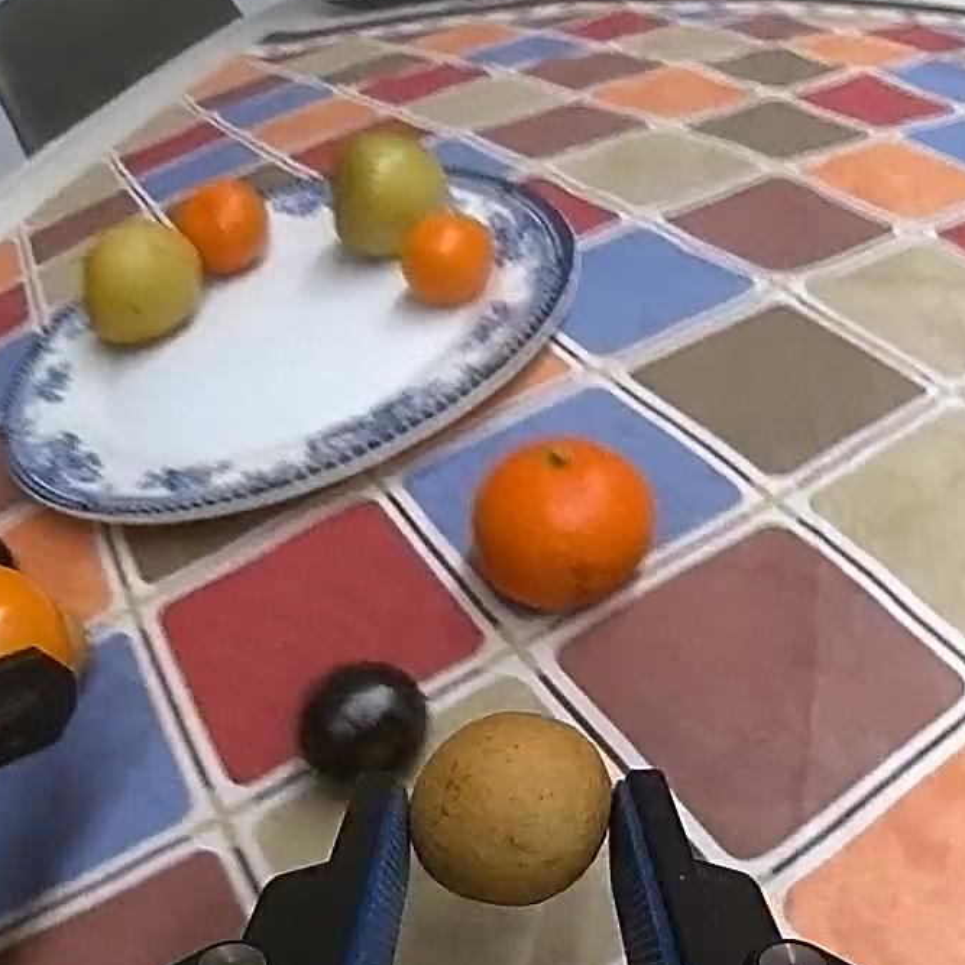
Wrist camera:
Before the grasp: does the small tan fruit at x=507, y=805 fit within a 0.4in grip aperture? (yes/no) no
Depth to the small tan fruit at x=507, y=805, please. Reply in plain English. From the lens, the small tan fruit at x=507, y=805 is about 4.3in away.
Before I do anything, I need to know how wide the tangerine at x=563, y=518 is. Reply in plain English. The physical width of the tangerine at x=563, y=518 comes out to 1.6in.
